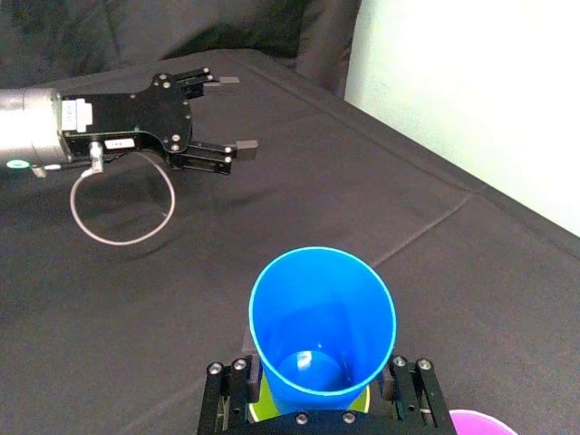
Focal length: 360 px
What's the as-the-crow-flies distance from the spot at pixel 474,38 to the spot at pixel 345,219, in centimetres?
50.9 cm.
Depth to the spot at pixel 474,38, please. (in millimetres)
656 mm.
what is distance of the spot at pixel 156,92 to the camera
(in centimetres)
30.4 cm.
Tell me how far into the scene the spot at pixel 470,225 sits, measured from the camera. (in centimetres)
39.9 cm.
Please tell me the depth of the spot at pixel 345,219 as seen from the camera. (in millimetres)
397 mm.
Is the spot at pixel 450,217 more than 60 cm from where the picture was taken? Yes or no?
No.
